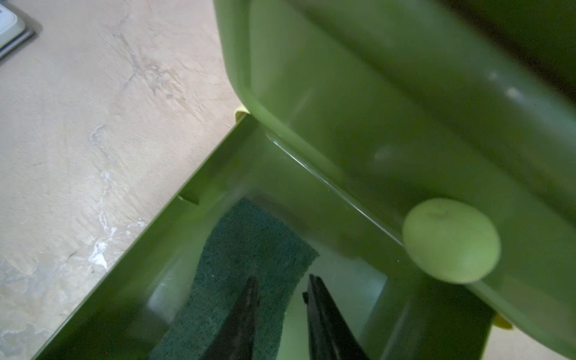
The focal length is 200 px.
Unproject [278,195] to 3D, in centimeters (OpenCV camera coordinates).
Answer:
(-0.5, 1.3, 17.3)

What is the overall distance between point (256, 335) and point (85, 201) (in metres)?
0.155

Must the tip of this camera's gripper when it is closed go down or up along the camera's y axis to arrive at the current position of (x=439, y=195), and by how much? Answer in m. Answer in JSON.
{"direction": "up", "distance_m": 0.046}

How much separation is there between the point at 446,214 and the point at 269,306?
0.116 metres

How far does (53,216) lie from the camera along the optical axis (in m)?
0.146

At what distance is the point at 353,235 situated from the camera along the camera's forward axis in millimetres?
178

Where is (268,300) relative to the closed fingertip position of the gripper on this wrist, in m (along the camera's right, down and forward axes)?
(-0.011, 0.025, 0.039)

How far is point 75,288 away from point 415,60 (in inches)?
8.61

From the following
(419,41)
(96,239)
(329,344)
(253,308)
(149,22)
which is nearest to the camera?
(419,41)

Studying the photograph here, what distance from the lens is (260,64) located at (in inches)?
2.85

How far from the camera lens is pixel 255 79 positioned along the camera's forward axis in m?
0.080

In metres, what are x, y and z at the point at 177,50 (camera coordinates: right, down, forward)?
(-0.103, -0.115, 0.194)

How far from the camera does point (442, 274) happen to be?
0.207 feet

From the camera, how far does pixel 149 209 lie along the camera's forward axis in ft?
0.520

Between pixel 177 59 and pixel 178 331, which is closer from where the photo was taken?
pixel 178 331

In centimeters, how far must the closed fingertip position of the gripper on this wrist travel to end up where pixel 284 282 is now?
4.7

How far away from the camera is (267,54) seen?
67 millimetres

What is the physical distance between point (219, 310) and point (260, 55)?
138mm

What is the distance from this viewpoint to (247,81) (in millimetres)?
84

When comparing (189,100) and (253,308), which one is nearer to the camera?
(253,308)

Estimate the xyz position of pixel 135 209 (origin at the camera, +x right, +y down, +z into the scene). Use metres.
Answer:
(-0.116, 0.023, 0.157)

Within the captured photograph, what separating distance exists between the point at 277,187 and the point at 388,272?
0.387 ft

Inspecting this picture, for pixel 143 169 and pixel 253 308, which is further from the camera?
pixel 143 169

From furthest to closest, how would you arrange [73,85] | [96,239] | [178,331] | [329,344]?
[73,85] → [96,239] → [178,331] → [329,344]

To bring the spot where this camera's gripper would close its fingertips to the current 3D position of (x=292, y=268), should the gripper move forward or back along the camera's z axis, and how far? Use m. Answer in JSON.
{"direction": "forward", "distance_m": 0.048}

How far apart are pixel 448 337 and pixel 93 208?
270mm

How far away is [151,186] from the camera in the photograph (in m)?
0.162
